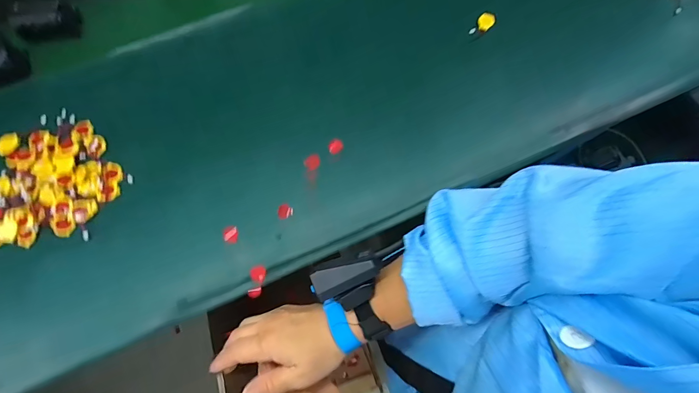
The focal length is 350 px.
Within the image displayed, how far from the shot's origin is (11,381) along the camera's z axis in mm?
363

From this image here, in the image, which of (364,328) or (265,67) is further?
(265,67)

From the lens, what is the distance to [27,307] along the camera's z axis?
375 millimetres

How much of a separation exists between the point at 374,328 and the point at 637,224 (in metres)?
0.223

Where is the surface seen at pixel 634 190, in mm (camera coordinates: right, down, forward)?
(175, -4, 215)

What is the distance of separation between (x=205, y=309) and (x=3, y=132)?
33.7 centimetres

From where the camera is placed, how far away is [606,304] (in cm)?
21.4

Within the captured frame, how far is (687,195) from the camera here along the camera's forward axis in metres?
0.195

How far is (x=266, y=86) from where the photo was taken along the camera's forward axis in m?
0.456

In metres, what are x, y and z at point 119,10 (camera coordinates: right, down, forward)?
(-0.332, -0.268, 0.508)

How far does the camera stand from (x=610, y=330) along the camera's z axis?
204 millimetres

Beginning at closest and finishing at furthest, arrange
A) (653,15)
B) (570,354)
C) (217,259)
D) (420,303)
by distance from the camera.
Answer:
(570,354)
(420,303)
(217,259)
(653,15)

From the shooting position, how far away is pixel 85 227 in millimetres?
389

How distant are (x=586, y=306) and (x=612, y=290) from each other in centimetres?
2.0

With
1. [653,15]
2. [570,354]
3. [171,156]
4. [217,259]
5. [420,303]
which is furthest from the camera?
[653,15]

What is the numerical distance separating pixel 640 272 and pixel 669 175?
6.2 cm

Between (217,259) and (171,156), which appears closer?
(217,259)

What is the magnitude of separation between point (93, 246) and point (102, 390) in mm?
854

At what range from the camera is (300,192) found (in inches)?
15.90

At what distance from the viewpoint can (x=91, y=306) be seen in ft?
1.244

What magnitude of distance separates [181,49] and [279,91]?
0.133 metres

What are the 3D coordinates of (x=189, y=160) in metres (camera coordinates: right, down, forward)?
(-0.193, -0.044, 0.426)
